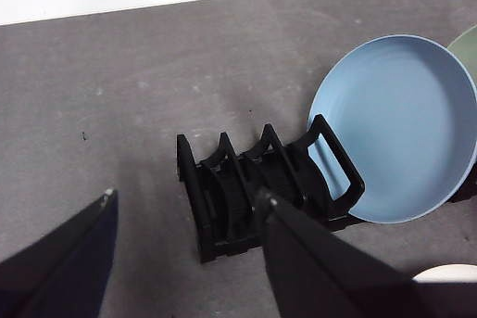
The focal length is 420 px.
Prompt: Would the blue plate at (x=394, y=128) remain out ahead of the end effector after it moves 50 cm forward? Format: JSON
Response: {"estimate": false}

